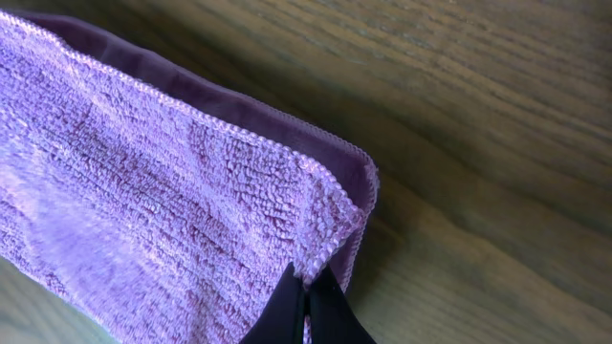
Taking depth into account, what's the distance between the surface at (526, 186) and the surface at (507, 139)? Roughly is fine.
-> 2 centimeters
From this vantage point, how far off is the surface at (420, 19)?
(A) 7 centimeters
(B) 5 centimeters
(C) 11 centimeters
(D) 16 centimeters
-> D
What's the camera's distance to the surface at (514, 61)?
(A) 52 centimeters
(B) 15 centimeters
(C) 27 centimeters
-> B
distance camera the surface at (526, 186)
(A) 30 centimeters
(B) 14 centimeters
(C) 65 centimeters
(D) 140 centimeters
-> B
